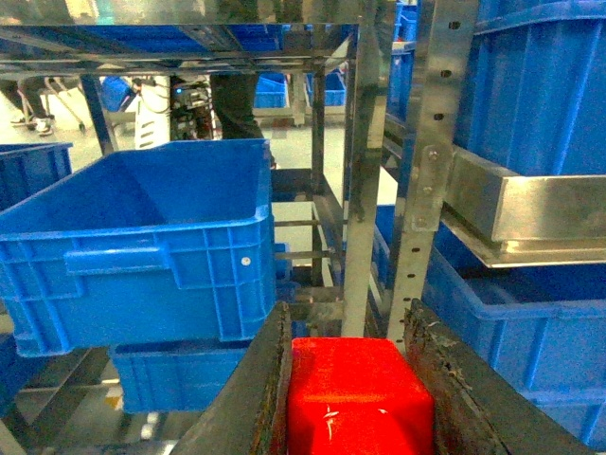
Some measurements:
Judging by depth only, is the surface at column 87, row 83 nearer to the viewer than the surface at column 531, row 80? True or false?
false
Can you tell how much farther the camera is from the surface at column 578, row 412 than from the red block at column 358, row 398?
approximately 57.6cm
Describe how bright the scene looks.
The scene is well lit, with bright highlights on the metal surfaces.
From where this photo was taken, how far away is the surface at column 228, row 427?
approximately 6.1cm
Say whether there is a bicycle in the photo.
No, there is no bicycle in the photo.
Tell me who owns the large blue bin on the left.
I can't tell who owns the bin from the photo.
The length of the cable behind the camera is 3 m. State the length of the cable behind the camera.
3 m
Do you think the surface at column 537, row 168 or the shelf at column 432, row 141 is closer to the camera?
the surface at column 537, row 168
